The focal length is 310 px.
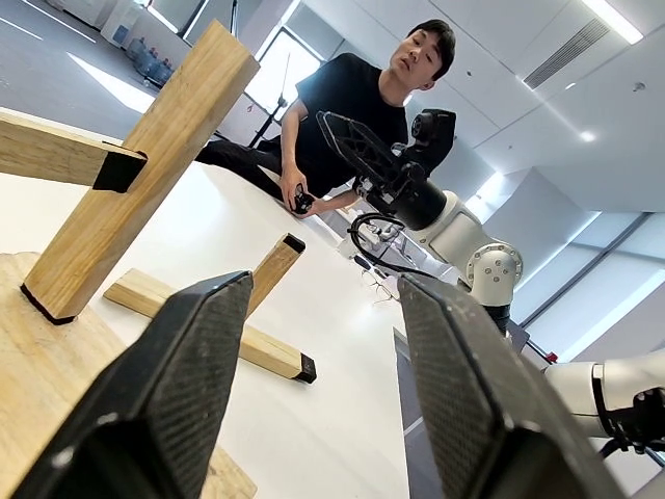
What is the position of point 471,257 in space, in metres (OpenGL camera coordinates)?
(0.144, 0.009, -0.328)

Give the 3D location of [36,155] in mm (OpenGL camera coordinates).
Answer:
(-136, 51, -143)

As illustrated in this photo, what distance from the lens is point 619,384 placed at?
12.14 inches

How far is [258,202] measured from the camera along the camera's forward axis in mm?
947

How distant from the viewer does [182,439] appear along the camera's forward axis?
0.059 metres

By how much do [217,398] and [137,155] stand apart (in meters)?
0.183

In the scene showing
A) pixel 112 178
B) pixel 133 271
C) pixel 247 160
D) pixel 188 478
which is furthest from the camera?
pixel 247 160

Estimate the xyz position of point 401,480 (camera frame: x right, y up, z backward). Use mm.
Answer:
(81, -253, -371)

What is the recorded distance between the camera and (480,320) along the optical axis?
6.6cm

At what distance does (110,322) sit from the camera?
0.878ft

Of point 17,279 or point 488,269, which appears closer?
point 17,279

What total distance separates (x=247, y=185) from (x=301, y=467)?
88.5cm

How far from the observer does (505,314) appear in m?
0.333

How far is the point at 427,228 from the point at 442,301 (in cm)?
26.1

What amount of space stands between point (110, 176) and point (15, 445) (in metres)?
0.144

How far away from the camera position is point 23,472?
0.138 m

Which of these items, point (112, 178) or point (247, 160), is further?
point (247, 160)

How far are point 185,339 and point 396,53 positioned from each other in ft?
4.050

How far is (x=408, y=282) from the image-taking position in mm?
89

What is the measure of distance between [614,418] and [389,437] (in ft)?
0.813

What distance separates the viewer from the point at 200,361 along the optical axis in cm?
6.6

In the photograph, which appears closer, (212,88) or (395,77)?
(212,88)

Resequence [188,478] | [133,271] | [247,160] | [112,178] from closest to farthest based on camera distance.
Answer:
1. [188,478]
2. [112,178]
3. [133,271]
4. [247,160]
